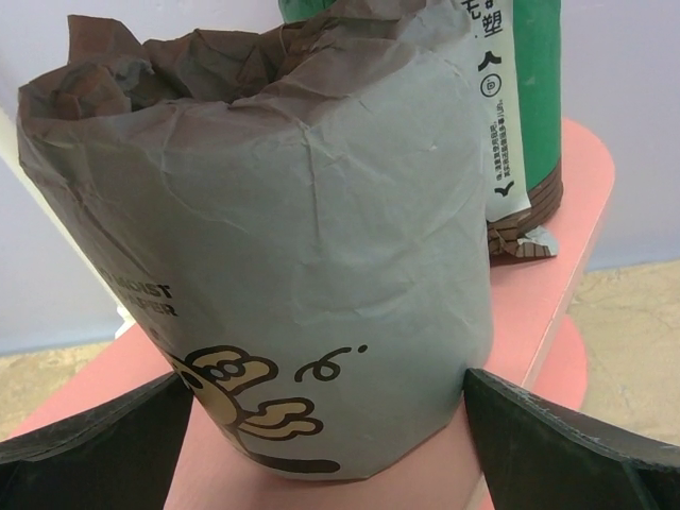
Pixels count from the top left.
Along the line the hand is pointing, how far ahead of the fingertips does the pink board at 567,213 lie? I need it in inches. 3.5 in
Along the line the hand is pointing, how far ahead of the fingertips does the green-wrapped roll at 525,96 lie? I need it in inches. 3.2 in
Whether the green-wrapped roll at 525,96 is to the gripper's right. Yes
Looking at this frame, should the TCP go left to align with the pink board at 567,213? No
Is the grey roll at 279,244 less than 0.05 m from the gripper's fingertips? No
